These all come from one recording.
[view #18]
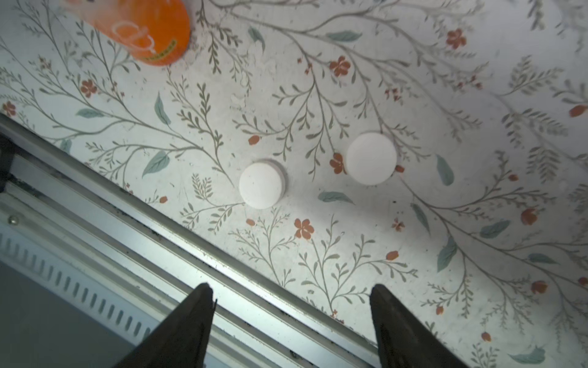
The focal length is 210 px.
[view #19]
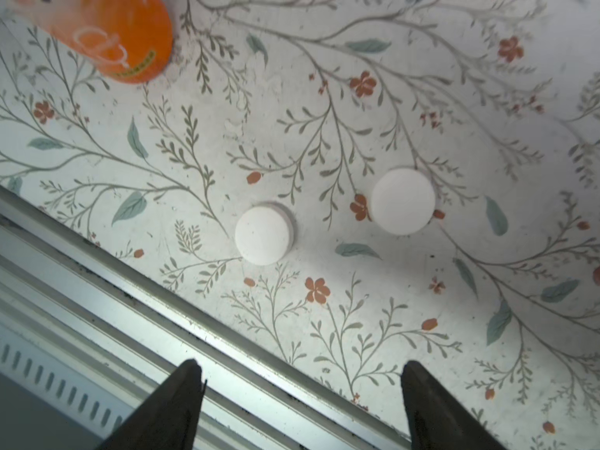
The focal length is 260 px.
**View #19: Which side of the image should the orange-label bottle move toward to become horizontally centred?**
right

